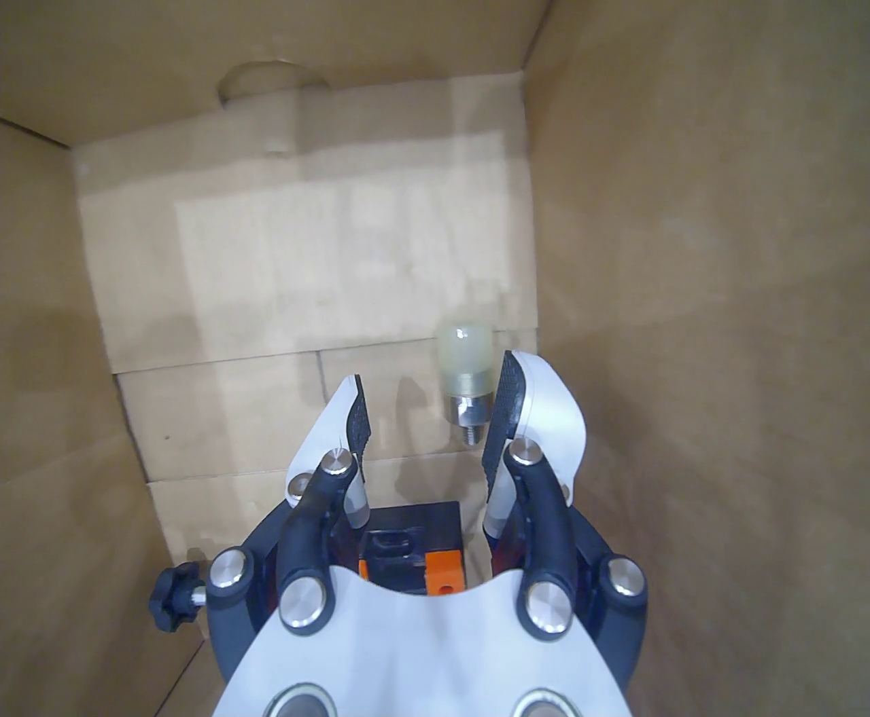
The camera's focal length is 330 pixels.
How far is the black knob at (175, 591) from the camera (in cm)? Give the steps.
Physical span ≈ 2.9 cm
Edges: (168, 568), (186, 622)
Span in pixels = √((186 − 168)² + (622 − 568)²) = 57 px
Distance = focal length × physical span ÷ span in pixels = 330 × 2.9 ÷ 57 = 16.8 cm
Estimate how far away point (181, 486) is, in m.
0.176
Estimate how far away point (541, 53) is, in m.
0.125
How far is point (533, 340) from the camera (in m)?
0.175
